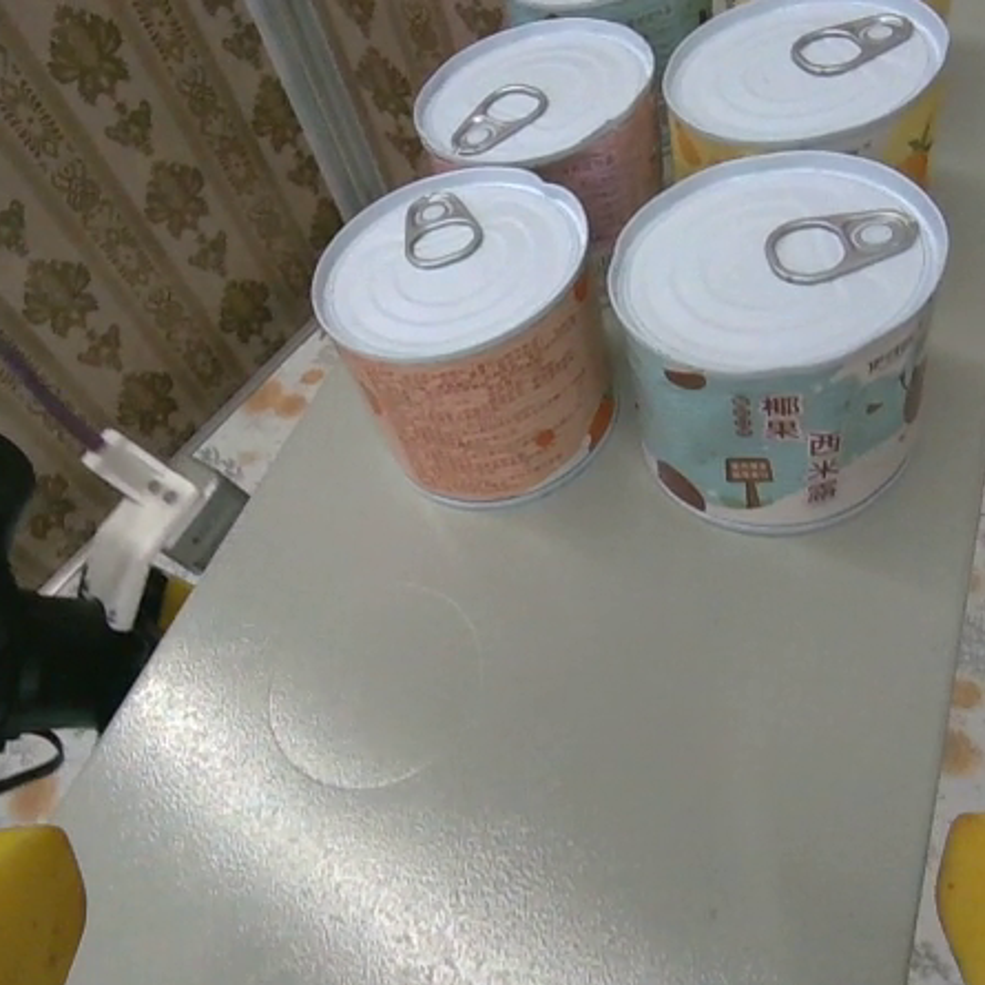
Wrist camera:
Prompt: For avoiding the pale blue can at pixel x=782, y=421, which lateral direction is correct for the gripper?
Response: left

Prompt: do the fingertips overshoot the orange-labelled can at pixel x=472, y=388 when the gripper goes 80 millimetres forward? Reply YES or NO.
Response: NO

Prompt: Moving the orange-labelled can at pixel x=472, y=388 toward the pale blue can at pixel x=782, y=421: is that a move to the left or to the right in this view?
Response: right

